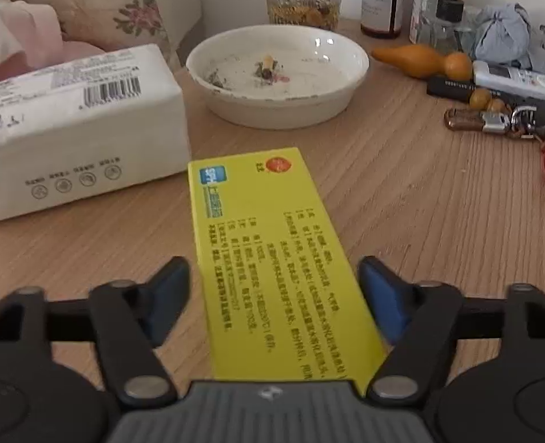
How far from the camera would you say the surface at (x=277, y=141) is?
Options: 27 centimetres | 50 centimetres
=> 27 centimetres
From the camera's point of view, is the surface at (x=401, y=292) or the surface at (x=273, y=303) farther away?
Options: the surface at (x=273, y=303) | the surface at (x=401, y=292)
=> the surface at (x=273, y=303)
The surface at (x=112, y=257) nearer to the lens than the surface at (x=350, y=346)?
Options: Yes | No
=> No
